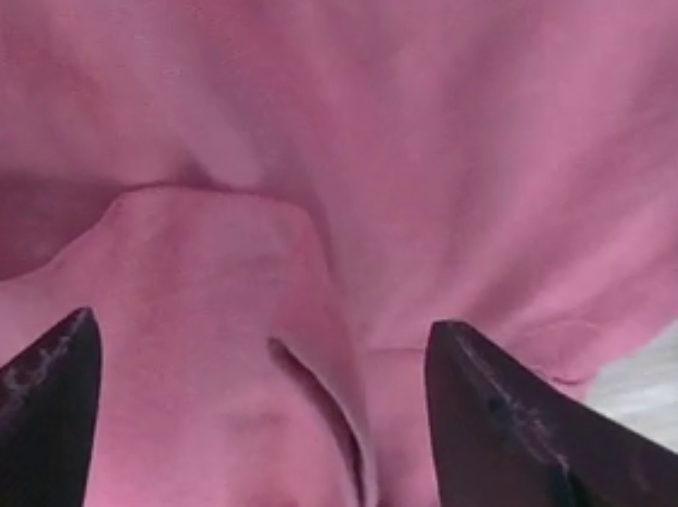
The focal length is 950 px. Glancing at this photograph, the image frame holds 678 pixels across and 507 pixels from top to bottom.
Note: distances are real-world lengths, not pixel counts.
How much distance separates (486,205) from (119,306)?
0.071 metres

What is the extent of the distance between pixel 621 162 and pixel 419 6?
0.159 feet

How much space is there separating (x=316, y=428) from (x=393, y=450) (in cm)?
2.6

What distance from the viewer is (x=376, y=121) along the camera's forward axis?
0.169 metres

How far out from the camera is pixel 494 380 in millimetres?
118

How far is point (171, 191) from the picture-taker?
0.563 ft

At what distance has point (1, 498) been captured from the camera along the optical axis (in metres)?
0.094

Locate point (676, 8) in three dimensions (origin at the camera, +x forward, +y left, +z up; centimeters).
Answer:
(16.2, -5.8, 4.2)

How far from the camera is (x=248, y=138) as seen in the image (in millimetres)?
169

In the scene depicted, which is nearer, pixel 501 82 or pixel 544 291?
pixel 501 82

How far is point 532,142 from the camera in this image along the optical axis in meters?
0.173

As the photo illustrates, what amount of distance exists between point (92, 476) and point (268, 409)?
0.125 feet

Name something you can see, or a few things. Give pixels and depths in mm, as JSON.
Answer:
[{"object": "pink t-shirt", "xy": [239, 3], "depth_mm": 157}]

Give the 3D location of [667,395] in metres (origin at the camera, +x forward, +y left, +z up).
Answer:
(0.203, -0.069, -0.030)

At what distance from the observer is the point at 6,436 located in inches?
3.81

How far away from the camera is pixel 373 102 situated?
0.549ft

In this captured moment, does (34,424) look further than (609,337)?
No

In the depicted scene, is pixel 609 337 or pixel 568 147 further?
pixel 609 337
